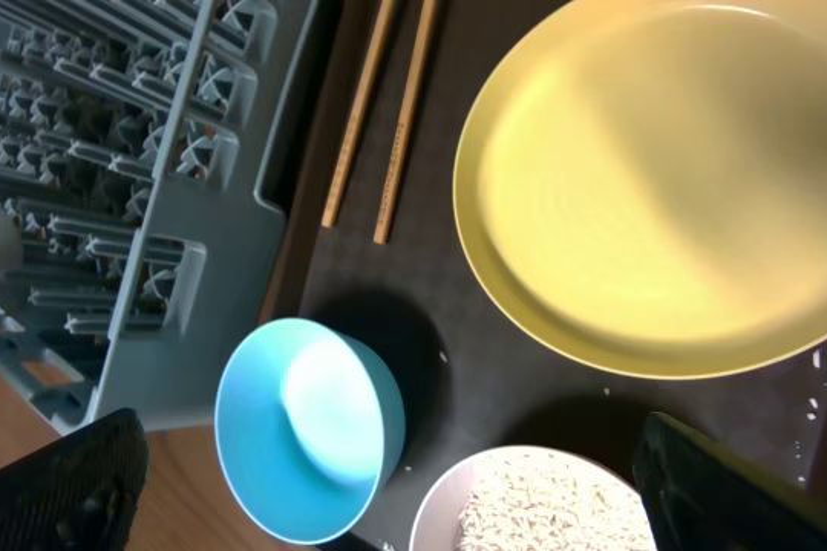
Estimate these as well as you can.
TCP approach distance the yellow plate located at (x=666, y=173) (cm):
15.6
fingertip distance (the light blue bowl located at (x=308, y=403)) (cm):
23.5
the yellow plate located at (x=666, y=173) lateral displacement from the gripper axis (cm; count right as positive):
12.9
